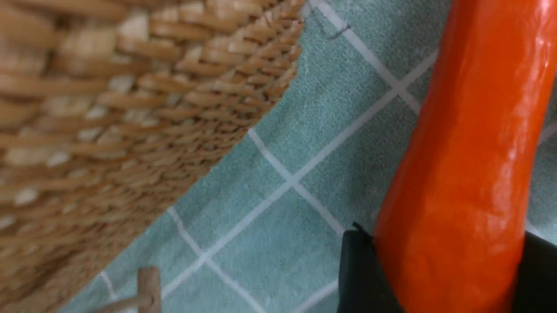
I'm trying to figure out how much farther back point (x=159, y=225) is than point (x=497, y=184). Any idea? (Unit: cm) Roughly is fine. Number only.
7
From the camera, how far is point (x=524, y=91)? (Unit: cm) Roughly is fine. Number only.
9
Relative to the camera, is point (x=507, y=176) nearer than point (x=414, y=57)? (Y/N)
Y
I'd like the distance from the camera to point (x=348, y=83). (Unit: cm) Roughly is fine. Number only.
14
Find the distance between point (x=507, y=176) and point (x=524, y=91). (Unit: cm) Roughly is fine. Number only.
2
